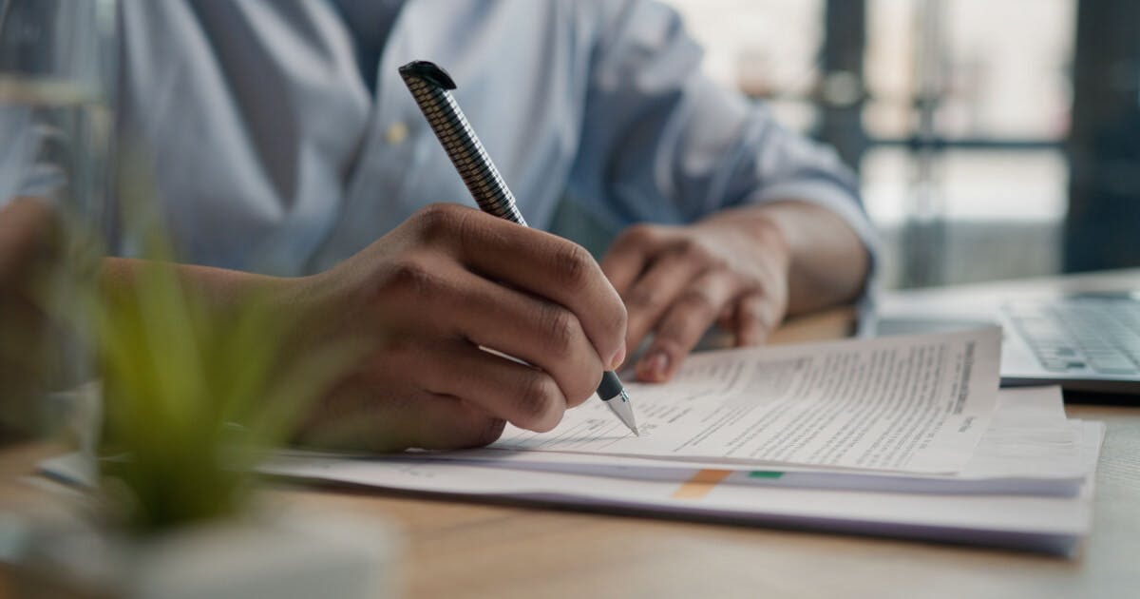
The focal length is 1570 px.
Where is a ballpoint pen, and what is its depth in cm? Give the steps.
Pixel: (485, 181)
Endpoints: (414, 61), (636, 434)
Span in the image = sqrt((636 - 414)^2 + (434 - 61)^2) = 434 px
Physical span ≈ 15.0 cm
Distance from the camera = focal length * physical span / span in the image = 1570 * 15.0 / 434 = 54.3 cm
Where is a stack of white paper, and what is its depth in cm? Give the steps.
Pixel: (799, 449)
Endpoints: (269, 466), (1101, 437)
Span in the image = sqrt((1101 - 269)^2 + (466 - 437)^2) = 833 px
Physical span ≈ 26.7 cm
Distance from the camera = focal length * physical span / span in the image = 1570 * 26.7 / 833 = 50.3 cm
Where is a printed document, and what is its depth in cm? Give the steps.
Pixel: (806, 406)
Endpoints: (495, 444), (994, 389)
Span in the image = sqrt((994 - 495)^2 + (444 - 389)^2) = 502 px
Physical span ≈ 18.5 cm
Distance from the camera = focal length * physical span / span in the image = 1570 * 18.5 / 502 = 57.9 cm
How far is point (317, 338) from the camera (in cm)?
51.9
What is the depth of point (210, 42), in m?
0.785
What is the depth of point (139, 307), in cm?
33.0
